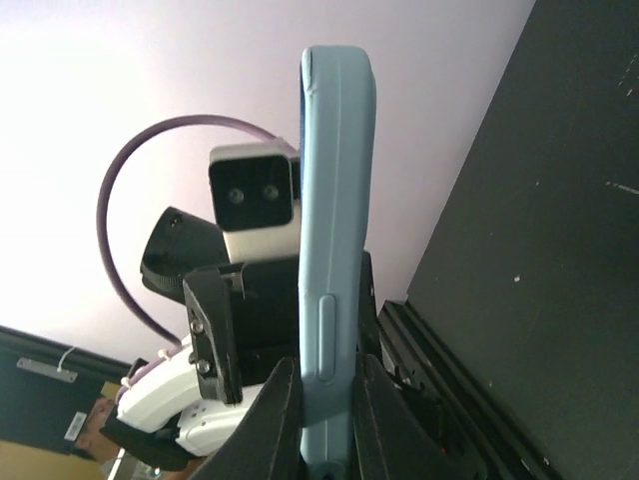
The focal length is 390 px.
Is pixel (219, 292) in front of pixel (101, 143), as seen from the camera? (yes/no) yes
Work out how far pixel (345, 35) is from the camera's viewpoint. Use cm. 63.8 cm
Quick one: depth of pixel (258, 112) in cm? 64.7 cm
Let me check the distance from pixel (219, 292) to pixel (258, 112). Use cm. 51.8 cm
